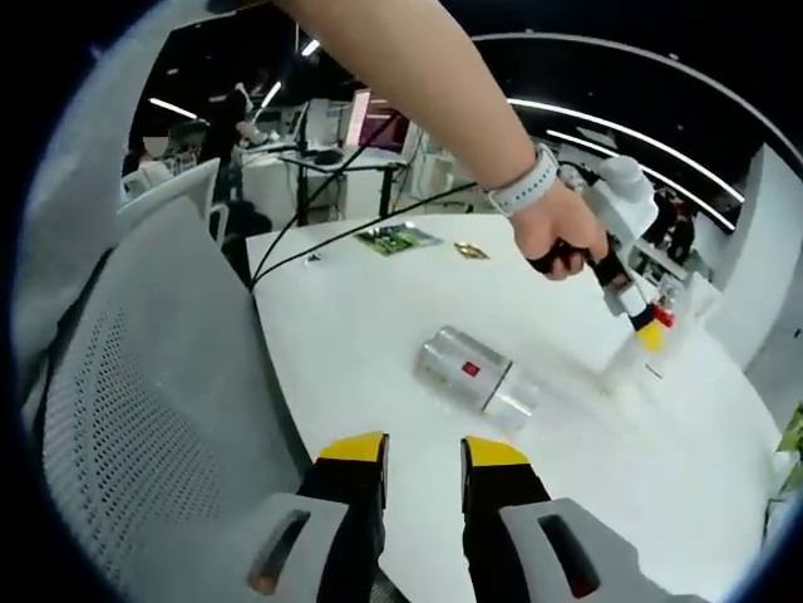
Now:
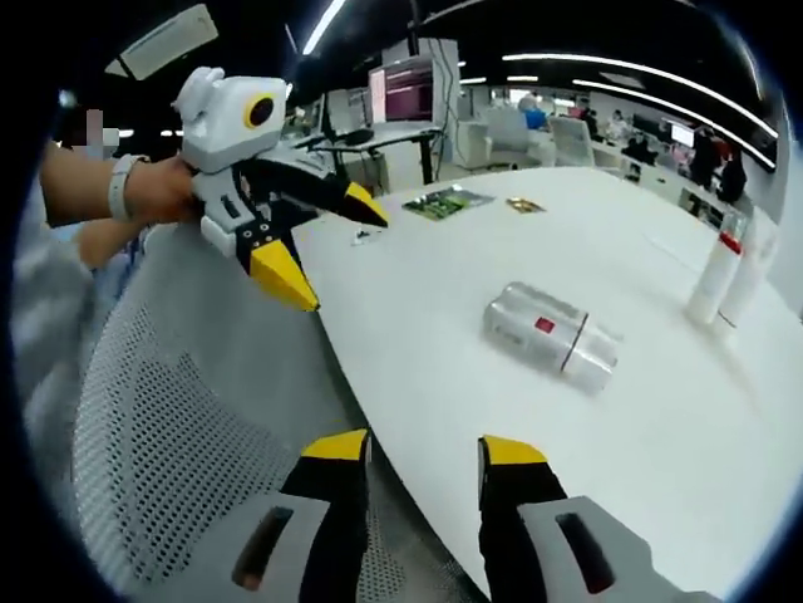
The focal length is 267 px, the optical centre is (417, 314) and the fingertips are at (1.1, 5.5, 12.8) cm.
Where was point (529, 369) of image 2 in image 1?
[454, 406]
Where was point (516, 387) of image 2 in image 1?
[439, 422]
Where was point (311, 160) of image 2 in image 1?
[279, 168]
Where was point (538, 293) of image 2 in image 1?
[469, 339]
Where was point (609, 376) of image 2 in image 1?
[527, 418]
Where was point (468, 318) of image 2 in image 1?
[402, 355]
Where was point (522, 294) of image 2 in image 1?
[453, 339]
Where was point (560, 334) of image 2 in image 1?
[484, 379]
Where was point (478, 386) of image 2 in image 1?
[405, 418]
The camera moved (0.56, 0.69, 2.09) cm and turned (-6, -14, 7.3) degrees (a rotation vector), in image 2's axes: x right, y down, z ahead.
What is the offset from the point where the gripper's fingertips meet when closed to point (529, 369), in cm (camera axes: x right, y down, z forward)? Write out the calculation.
Same point in image 1: (454, 406)
Lens distortion: small
With the camera's turn undone = (454, 406) rotated by (6, 14, -7.3) degrees = (532, 371)
Parallax in x = 532 − 529 = 3 px, too small to triangulate
Depth by eye ≈ 20.4 cm
Right of the camera ≈ 9.3 cm
Down from the camera ≈ 4.6 cm
From the fingertips = (right, down, depth) − fingertips = (9.3, 4.6, 20.4) − (1.1, 5.5, 12.8) = (8.2, -0.9, 7.6) cm
Between the fingers? no
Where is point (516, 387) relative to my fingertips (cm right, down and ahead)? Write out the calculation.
Same point in image 1: (439, 422)
Lens distortion: small
With the camera's turn undone = (439, 422) rotated by (6, 14, -7.3) degrees = (518, 388)
Parallax in x = 518 − 516 = 2 px, too small to triangulate
Depth by eye ≈ 19.3 cm
Right of the camera ≈ 7.7 cm
Down from the camera ≈ 5.7 cm
From the fingertips = (right, down, depth) − fingertips = (7.7, 5.7, 19.3) − (1.1, 5.5, 12.8) = (6.6, 0.2, 6.5) cm
Between the fingers? no
